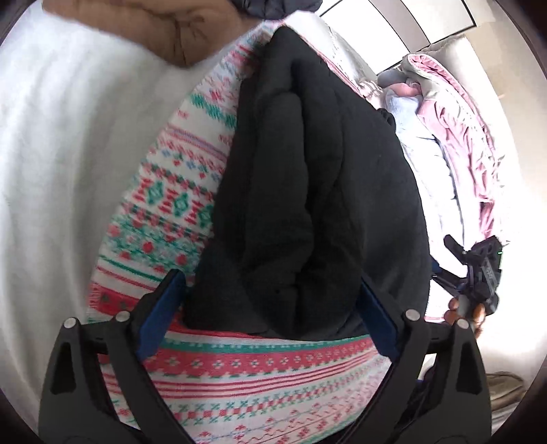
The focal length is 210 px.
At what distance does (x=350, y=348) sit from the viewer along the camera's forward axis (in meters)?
0.173

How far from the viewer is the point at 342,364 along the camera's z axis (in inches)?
6.32

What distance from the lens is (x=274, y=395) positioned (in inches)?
4.42

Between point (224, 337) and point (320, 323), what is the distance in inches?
2.37

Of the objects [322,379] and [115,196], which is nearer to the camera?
[115,196]

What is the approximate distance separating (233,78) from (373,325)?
0.225 metres

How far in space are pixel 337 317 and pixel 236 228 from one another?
68mm

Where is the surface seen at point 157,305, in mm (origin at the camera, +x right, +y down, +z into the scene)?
(-45, 36, 73)

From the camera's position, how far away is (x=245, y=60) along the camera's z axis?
19.4cm

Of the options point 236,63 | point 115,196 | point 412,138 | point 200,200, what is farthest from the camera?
point 412,138

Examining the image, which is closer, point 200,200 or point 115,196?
point 115,196

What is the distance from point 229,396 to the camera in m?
0.095

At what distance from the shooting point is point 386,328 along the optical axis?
65mm

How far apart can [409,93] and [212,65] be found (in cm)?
55.3

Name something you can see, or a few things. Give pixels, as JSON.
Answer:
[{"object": "large black quilted garment", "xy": [307, 191]}, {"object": "folded brown garment", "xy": [164, 30]}]

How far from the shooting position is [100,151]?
93 mm

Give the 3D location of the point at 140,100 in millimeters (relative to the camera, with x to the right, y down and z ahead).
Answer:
(-90, -85, 115)

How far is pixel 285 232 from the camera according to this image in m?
0.094
